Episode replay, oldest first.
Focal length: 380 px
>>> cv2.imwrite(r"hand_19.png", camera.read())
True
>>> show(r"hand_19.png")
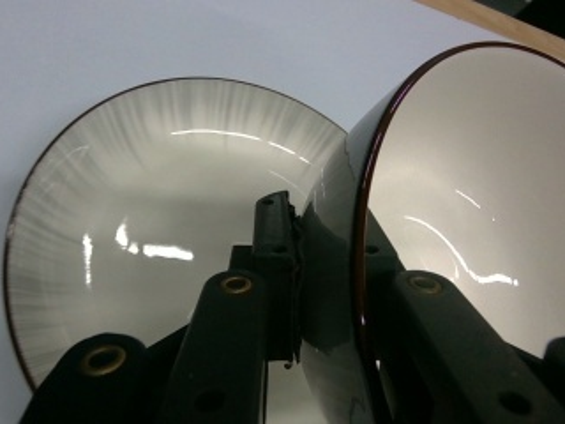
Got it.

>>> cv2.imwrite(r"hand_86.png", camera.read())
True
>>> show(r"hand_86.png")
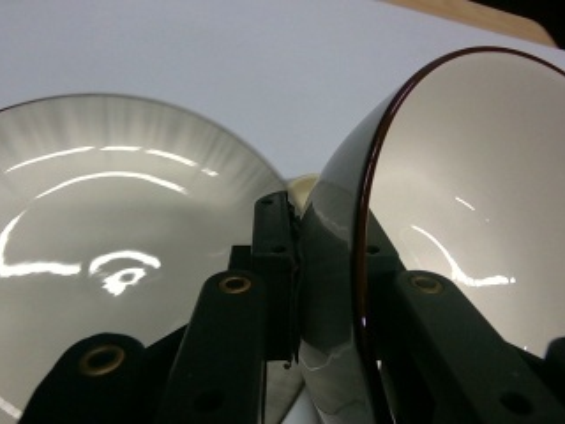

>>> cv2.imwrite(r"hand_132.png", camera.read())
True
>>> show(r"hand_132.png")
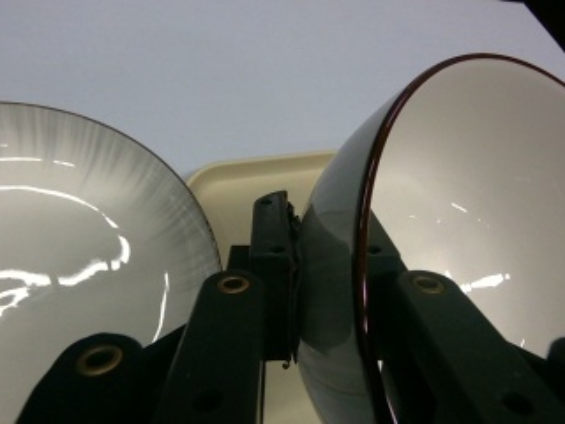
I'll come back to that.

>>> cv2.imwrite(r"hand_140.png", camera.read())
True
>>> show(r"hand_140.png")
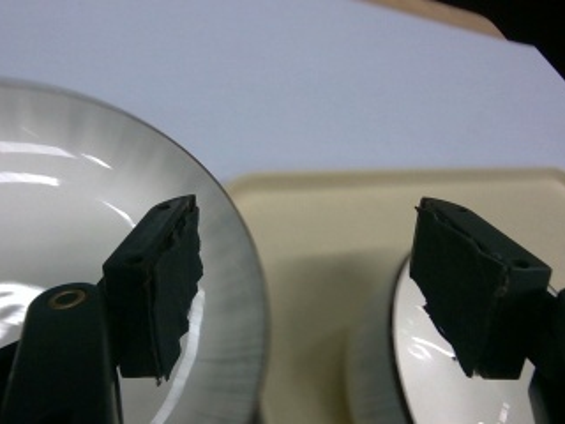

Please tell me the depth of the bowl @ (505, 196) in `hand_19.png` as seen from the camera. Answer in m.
0.171 m
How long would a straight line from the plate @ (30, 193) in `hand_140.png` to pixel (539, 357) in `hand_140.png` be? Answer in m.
0.181 m
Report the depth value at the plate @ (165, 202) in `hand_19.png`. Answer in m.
0.179 m
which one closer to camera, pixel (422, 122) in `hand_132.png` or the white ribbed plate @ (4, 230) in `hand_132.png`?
pixel (422, 122) in `hand_132.png`
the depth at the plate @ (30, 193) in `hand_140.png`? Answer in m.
0.159 m
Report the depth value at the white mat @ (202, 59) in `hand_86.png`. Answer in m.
0.274 m
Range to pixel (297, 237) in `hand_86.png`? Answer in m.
0.099 m
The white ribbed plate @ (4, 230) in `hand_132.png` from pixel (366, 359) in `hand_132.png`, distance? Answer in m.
0.183 m
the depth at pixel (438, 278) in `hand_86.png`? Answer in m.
0.075 m
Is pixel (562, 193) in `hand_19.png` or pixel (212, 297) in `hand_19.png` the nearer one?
pixel (212, 297) in `hand_19.png`
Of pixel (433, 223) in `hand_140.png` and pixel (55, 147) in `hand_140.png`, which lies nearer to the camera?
pixel (433, 223) in `hand_140.png`
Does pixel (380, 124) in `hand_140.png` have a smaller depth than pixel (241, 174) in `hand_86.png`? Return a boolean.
false
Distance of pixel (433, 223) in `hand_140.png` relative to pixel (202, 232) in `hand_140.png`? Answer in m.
0.106 m
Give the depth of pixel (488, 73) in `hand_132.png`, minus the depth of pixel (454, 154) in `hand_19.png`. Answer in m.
-0.040 m
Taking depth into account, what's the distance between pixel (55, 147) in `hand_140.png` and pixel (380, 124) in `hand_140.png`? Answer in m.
0.232 m
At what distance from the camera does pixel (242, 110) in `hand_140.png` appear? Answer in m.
0.250 m
